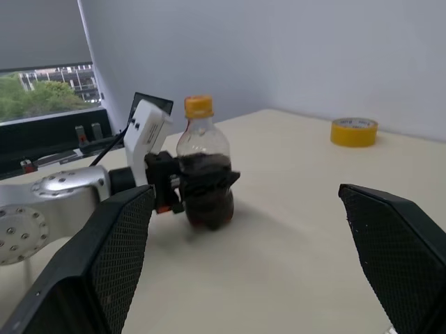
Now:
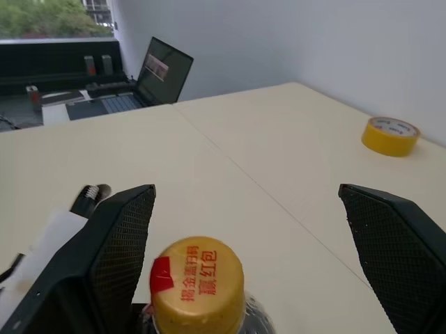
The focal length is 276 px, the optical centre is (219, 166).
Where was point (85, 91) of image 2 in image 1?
[78, 149]
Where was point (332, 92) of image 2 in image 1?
[300, 111]
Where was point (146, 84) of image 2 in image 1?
hidden
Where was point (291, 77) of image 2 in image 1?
[263, 106]
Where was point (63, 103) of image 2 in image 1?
[57, 161]
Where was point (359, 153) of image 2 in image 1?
[330, 149]
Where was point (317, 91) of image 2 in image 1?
[287, 113]
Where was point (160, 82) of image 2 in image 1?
hidden
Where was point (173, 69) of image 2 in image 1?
hidden
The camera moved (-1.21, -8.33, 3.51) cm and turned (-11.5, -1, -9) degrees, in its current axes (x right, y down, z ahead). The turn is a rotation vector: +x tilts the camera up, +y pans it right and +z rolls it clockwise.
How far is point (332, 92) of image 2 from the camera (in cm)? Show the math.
Match in image 1: (300, 111)
Lens distortion: small
Without the rotation = (300, 111) rotated by (11.5, 1, 9) degrees = (323, 65)
Disparity in y = 65 − 92 = -27 px
Pixels from centre = 65 − 166 = -101 px
Depth = (focal length × move down − pixels from centre × move ahead) ÷ disparity = (276 × (-8.33) − (-101) × 3.51) ÷ (-27) = (-2299.08 − (-354.51)) ÷ (-27) = -1944.57 ÷ (-27) = 72.0 cm
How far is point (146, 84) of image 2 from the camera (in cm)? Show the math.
Match in image 1: hidden, so can't triangulate
Estimated depth ≈ 93.0 cm
